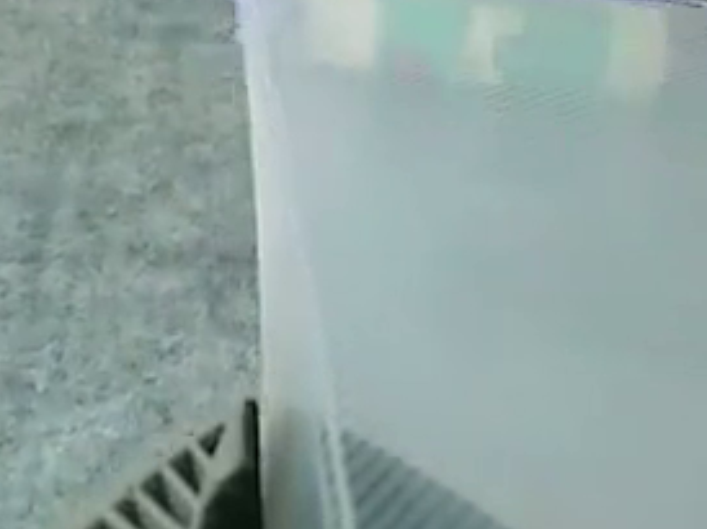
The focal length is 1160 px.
In the real scene, pixel (68,14) and pixel (101,228) are separated by 1.9 inches, point to point.
The distance from pixel (104,424) to pixel (132,138) is 2.5 inches.
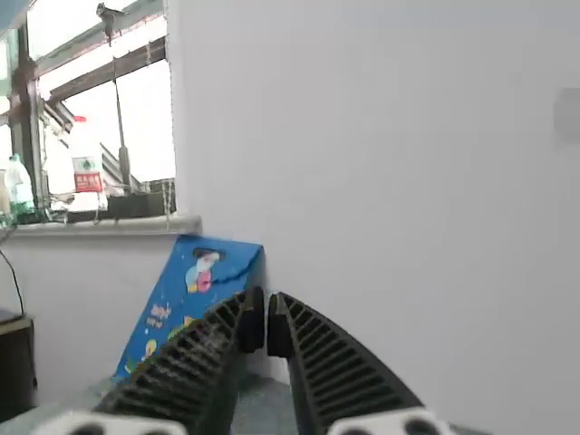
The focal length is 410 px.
In the real scene, pixel (488,137) and pixel (544,310) are separated by 7.4 inches, point to point.
The distance from pixel (188,93) to pixel (193,174) is 5.6 inches.
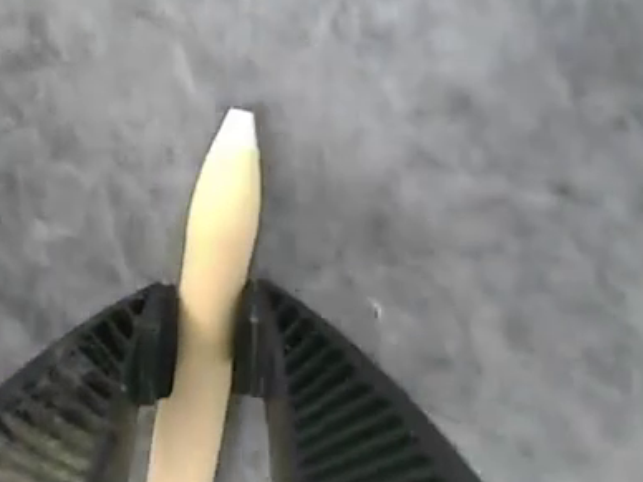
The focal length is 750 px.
In the real scene, pixel (338,451) and pixel (156,136) are separated by 2.4 inches, point to point.
The distance from pixel (637,120) to pixel (627,62) is 0.4 inches.
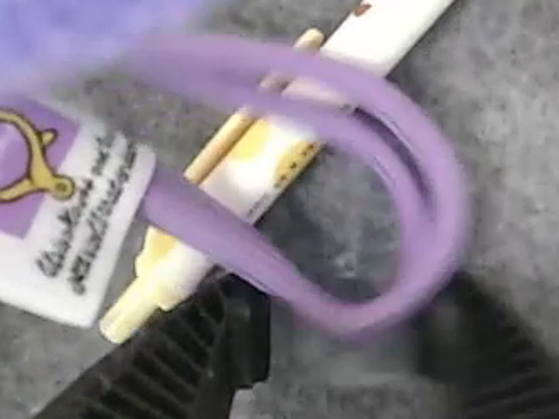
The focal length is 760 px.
In the real scene, pixel (534,379) and pixel (81,78) are separated by 3.6 inches, point to point.
The distance from pixel (399,286) to pixel (123,374) is 1.9 inches.
